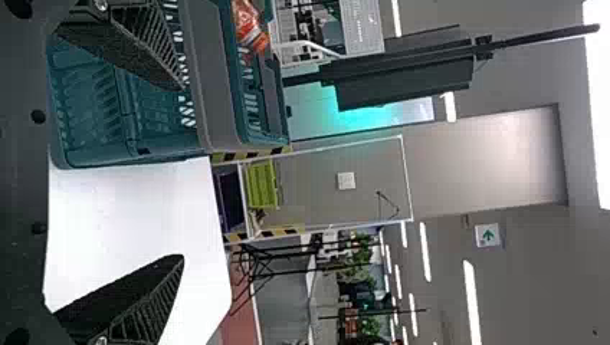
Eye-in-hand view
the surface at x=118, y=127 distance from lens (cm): 38.1
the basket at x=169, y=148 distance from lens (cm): 37.1
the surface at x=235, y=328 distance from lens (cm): 288.1
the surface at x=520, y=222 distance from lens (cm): 288.8
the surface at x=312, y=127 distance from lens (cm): 239.4
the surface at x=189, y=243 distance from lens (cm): 69.0
